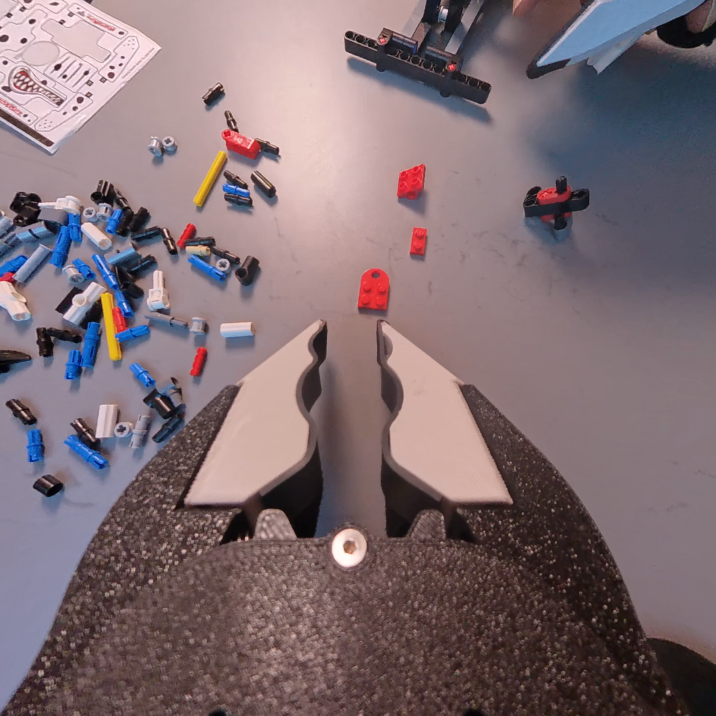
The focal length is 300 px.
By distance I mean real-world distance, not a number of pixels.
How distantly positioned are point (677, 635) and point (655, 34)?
36.8 centimetres

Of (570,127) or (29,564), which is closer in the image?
(29,564)

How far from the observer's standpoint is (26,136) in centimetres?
19.2

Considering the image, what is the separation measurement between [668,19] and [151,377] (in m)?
0.277

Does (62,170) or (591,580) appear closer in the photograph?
(591,580)

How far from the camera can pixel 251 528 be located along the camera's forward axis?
0.063 meters

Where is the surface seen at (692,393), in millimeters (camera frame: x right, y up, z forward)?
(176, -19, 158)

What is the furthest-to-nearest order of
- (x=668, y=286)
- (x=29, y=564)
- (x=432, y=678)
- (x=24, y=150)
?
(x=24, y=150), (x=668, y=286), (x=29, y=564), (x=432, y=678)

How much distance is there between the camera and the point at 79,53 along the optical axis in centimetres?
20.6

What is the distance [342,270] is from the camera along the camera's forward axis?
0.175 m

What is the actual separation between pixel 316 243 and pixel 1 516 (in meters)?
0.209

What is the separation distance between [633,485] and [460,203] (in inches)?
7.00

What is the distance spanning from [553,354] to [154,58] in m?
0.326

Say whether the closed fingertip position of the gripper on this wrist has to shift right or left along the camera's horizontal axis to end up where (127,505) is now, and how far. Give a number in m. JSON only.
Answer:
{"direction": "left", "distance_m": 0.048}

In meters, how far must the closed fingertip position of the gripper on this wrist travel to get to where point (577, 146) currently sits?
0.190

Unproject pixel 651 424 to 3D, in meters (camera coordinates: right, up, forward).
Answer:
(0.151, -0.034, 0.155)

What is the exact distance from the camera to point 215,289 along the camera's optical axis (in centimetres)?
17.2

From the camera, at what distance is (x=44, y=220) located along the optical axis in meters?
0.171

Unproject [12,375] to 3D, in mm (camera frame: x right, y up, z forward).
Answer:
(-185, -9, 161)

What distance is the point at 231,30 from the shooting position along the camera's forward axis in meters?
0.215

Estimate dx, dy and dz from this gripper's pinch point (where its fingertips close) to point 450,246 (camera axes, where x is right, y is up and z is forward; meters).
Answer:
(0.055, 0.052, 0.025)

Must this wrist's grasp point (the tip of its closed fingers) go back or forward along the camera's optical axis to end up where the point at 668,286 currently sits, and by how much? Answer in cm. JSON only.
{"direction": "forward", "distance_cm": 1.9}

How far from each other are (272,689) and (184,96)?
29.3 centimetres

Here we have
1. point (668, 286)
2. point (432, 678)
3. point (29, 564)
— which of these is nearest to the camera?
point (432, 678)

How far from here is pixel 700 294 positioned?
0.170 meters

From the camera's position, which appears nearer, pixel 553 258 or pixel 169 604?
pixel 169 604

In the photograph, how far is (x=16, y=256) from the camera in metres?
0.175
